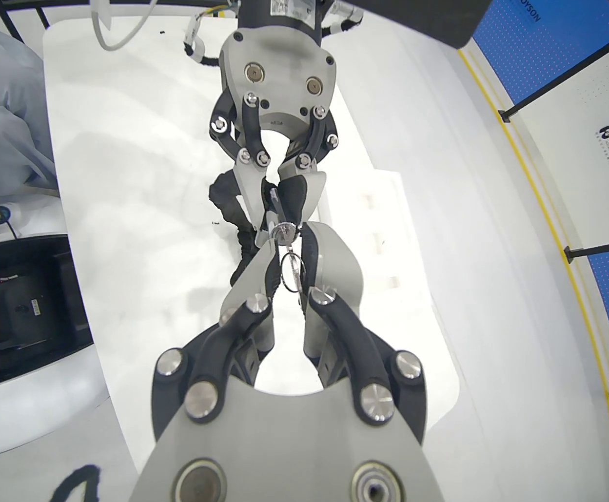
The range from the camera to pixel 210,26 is 1.5 ft.
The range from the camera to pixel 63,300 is 1.8 ft.
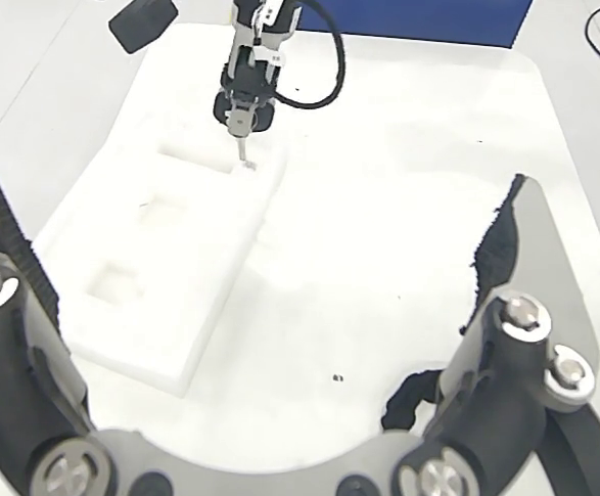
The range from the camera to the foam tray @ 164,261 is 1.6 ft.
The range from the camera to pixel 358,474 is 0.2 ft.
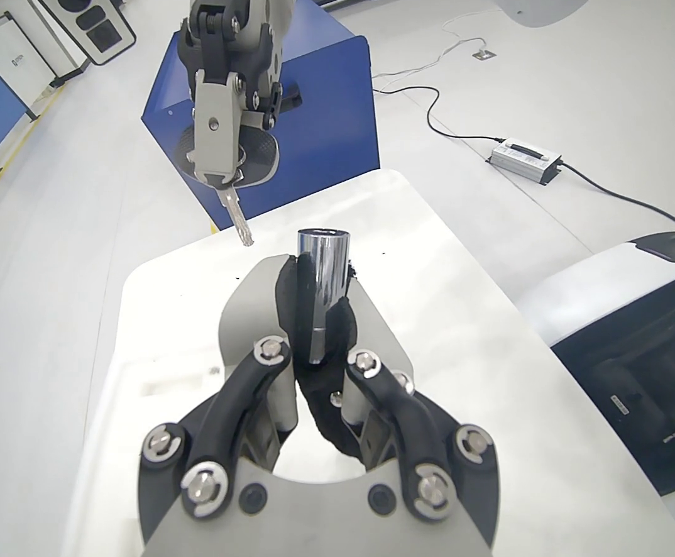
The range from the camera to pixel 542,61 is 6.3 ft.
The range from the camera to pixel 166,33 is 14.0 ft.
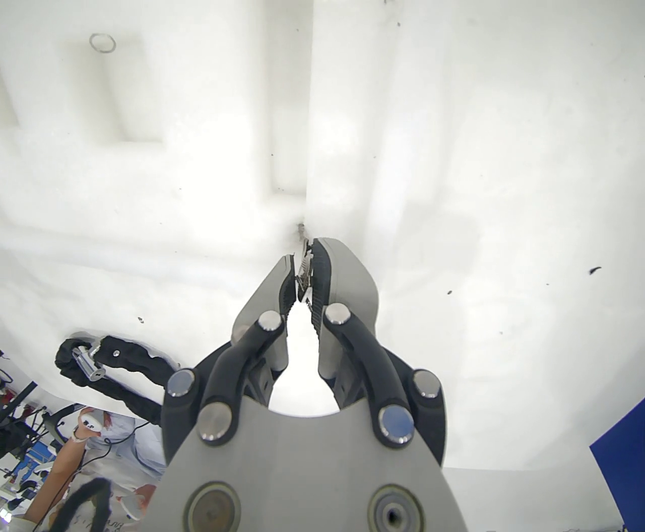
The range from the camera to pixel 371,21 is 0.3 ft.
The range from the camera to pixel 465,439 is 0.9 ft.
